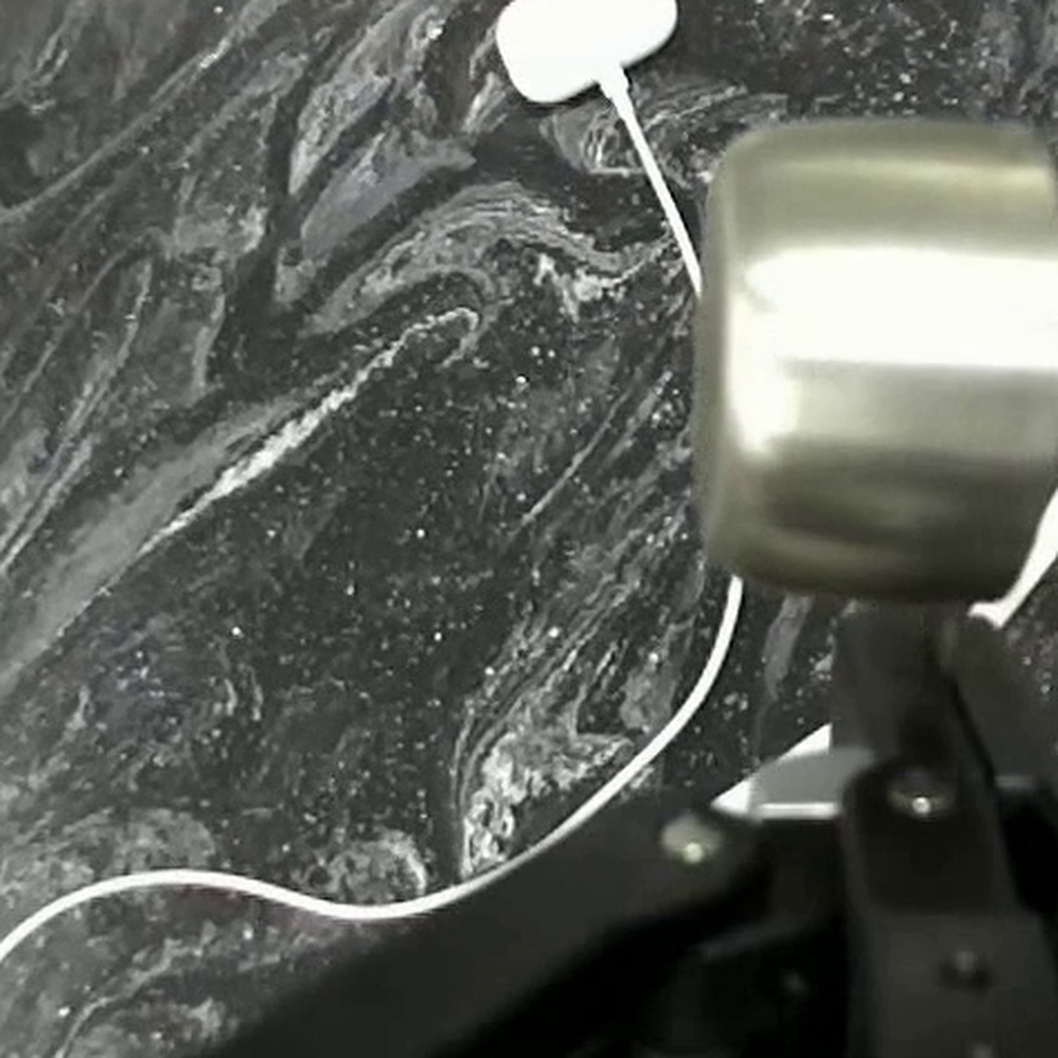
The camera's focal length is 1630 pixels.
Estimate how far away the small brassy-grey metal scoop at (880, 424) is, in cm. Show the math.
Real size ≈ 4.1 cm
Edges: (873, 598), (894, 120)
Size in the image = √((894 - 873)² + (598 - 120)²) = 478 px
Distance = focal length · real size / size in the image = 1630 · 4.1 / 478 = 14.0 cm
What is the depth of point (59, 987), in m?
0.453
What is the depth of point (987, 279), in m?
0.130
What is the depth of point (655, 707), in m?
0.431
